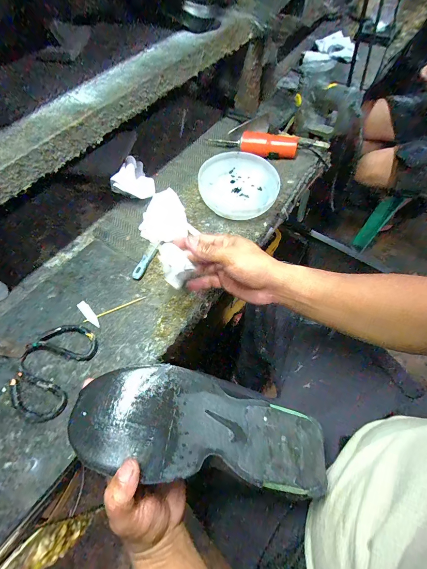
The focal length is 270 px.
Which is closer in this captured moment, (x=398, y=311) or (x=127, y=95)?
(x=398, y=311)

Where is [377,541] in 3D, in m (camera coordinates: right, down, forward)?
(0.150, 0.236, 0.249)

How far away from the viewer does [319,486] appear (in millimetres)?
287

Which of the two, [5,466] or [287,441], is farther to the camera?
[5,466]

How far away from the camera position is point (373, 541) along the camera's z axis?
9.95 inches

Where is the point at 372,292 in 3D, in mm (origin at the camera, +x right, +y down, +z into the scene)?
(200, 10, 340)

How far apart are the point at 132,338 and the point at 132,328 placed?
17mm

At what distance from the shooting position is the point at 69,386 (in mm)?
384

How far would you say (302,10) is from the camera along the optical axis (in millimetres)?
579

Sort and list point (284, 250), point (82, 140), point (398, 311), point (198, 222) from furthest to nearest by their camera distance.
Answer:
point (284, 250) > point (198, 222) > point (82, 140) > point (398, 311)

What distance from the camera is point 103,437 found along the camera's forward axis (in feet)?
0.828

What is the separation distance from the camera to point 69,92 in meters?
0.405

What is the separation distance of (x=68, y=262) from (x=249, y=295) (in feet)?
1.114

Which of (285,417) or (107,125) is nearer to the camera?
(285,417)

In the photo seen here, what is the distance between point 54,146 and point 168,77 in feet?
0.767

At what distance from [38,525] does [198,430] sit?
0.285 meters

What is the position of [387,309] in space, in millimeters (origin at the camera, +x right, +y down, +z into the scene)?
(216, 32, 337)

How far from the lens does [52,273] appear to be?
0.483 metres

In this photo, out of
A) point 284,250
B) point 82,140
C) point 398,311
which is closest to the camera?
point 398,311

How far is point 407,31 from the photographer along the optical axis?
825 millimetres

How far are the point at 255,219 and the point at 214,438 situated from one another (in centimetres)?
38.1

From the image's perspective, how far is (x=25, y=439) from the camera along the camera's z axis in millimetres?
355

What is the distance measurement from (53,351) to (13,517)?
0.637 feet
